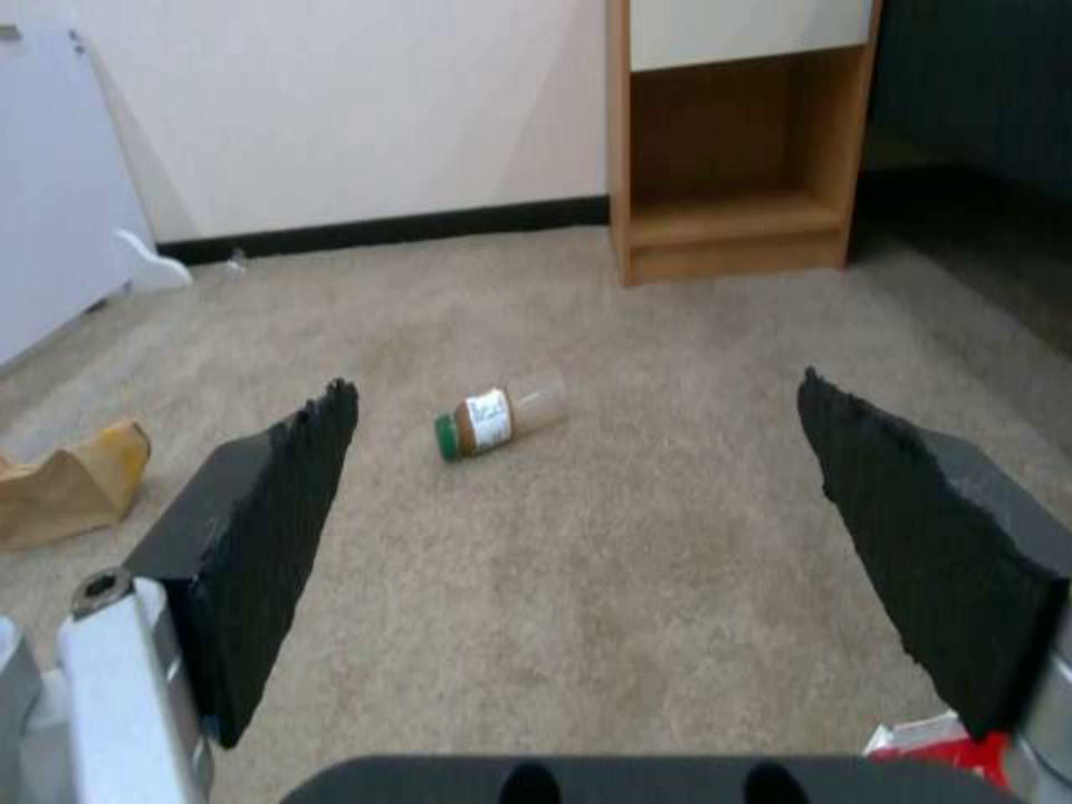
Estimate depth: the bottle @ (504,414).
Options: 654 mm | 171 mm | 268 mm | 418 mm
654 mm
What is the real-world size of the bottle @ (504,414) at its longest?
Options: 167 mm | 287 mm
167 mm
